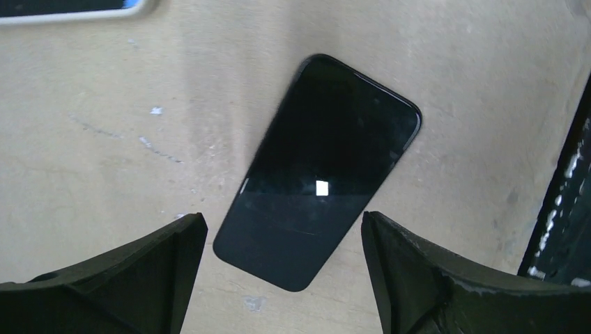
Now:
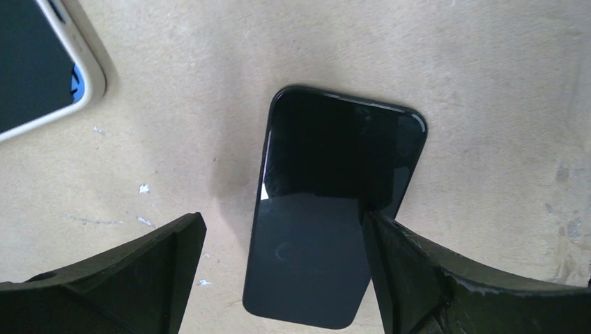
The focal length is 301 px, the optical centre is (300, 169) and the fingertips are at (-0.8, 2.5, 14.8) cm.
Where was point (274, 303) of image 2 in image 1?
[241, 252]
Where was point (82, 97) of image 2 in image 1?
[133, 6]
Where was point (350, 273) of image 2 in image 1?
[318, 239]
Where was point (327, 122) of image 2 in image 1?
[342, 95]
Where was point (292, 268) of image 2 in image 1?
[268, 223]
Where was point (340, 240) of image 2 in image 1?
[319, 206]
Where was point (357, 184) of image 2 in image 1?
[349, 159]
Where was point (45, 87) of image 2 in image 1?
out of view
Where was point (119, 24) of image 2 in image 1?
out of view
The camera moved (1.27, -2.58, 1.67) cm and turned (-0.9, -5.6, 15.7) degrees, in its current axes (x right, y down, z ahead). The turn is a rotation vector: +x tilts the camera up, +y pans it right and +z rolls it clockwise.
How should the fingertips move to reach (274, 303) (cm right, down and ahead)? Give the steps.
In image 1: (241, 252)
Lens distortion: small
Without the rotation = (241, 252) rotated by (0.9, 5.6, -15.7) degrees = (294, 255)
Parallax in y = 255 − 303 = -48 px
Pixels from centre = 255 − 169 = 86 px
Depth = (focal length × move down − pixels from centre × move ahead) ÷ parallax = (301 × (-2.58) − 86 × 1.67) ÷ (-48) = (-776.58 − 143.62) ÷ (-48) = -920.2 ÷ (-48) = 19.2 cm
Right of the camera = (x − centre x) × depth ÷ focal length = (274 − 300) × 19.2 ÷ 301 = -1.7 cm
Down from the camera = (y − centre y) × depth ÷ focal length = (303 − 169) × 19.2 ÷ 301 = 8.5 cm
Offset = (right, down, depth) − fingertips = (-1.7, 8.5, 19.2) − (-0.8, 2.5, 14.8) = (-0.9, 6.0, 4.4) cm
Is that point where the fingertips would close? no
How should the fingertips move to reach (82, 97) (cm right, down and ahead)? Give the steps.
In image 1: (133, 6)
Lens distortion: small
Without the rotation = (133, 6) rotated by (0.9, 5.6, -15.7) degrees = (132, 54)
Parallax in x = 132 − 82 = 50 px
Pixels from centre = 132 − 300 = -168 px
Depth = (focal length × move right − pixels from centre × move ahead) ÷ parallax = (301 × 1.27 − (-168) × 1.67) ÷ 50 = (382.27 − (-280.56)) ÷ 50 = 662.83 ÷ 50 = 13.3 cm
Right of the camera ≈ -9.8 cm
Down from the camera ≈ -3.3 cm
Offset = (right, down, depth) − fingertips = (-9.8, -3.3, 13.3) − (-0.8, 2.5, 14.8) = (-9.0, -5.8, -1.5) cm
Is that point where the fingertips would close? no
